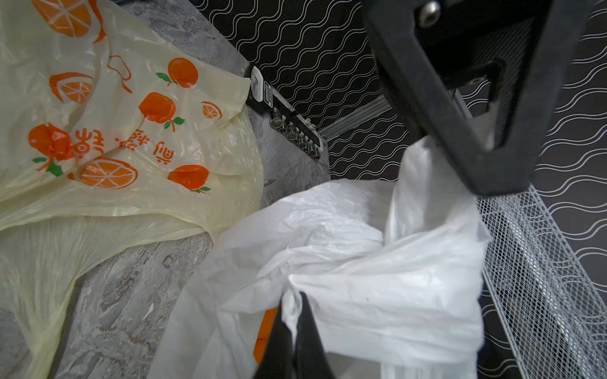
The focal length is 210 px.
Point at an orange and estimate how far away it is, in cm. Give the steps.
Location: (106, 172)
Edges: (107, 187), (109, 158)
Apparent span = √((109 − 107)² + (187 − 158)²) = 29 px
Real span ≈ 3.3 cm
Depth = focal length × real span ÷ apparent span = 210 × 3.3 ÷ 29 = 23.9 cm
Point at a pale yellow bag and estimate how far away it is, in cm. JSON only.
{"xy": [129, 138], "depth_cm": 26.5}
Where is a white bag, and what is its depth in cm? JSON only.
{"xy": [390, 286], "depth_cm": 8.9}
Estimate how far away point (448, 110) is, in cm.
7.7
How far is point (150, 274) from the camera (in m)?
0.246
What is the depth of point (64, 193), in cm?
19.3
